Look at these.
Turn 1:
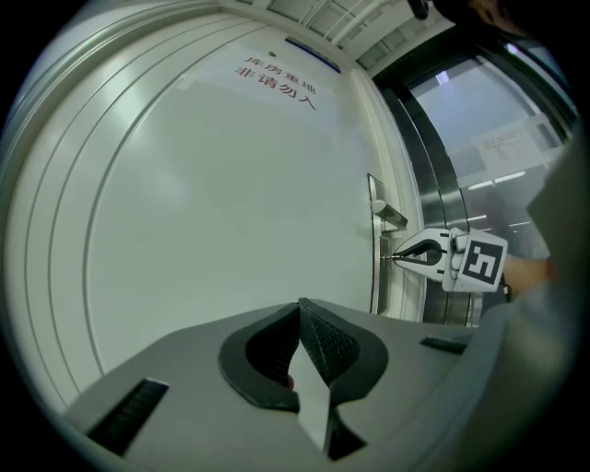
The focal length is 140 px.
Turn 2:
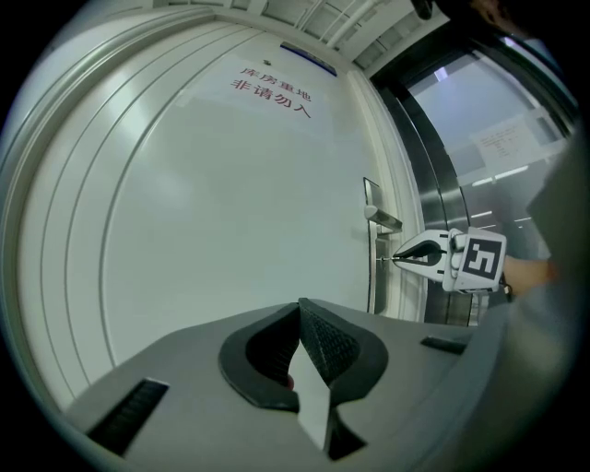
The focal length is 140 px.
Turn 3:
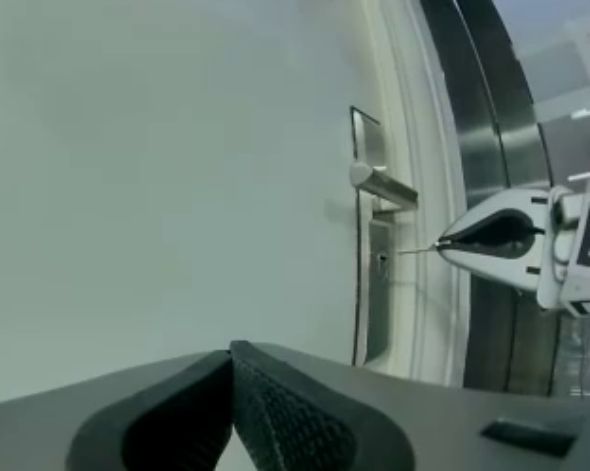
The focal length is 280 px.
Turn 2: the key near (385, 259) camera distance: 287 millimeters
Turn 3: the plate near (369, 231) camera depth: 353 millimeters
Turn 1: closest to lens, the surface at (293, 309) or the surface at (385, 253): the surface at (293, 309)
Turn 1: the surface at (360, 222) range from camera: 258 millimeters
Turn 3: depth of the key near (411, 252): 395 millimeters
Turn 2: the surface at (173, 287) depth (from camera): 118 millimeters
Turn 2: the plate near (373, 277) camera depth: 268 millimeters
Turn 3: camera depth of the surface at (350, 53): 393 millimeters
